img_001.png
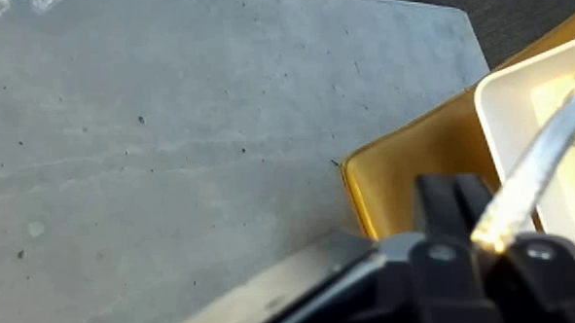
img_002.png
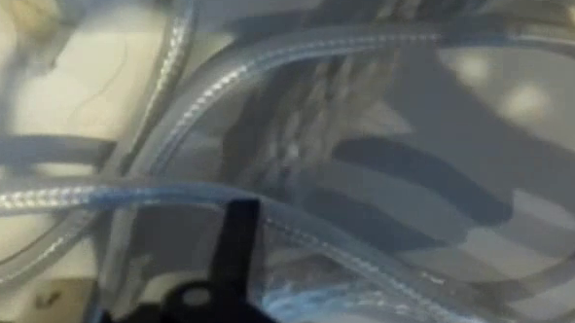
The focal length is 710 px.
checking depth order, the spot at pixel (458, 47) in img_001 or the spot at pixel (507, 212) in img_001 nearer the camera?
The spot at pixel (507, 212) in img_001
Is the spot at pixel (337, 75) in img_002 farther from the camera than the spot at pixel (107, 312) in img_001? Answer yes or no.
No
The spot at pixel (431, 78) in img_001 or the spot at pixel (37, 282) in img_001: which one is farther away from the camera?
The spot at pixel (431, 78) in img_001
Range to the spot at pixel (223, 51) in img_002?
Around 18 cm
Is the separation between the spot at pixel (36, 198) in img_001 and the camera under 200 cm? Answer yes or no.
Yes
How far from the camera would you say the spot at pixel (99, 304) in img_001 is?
Around 64 cm
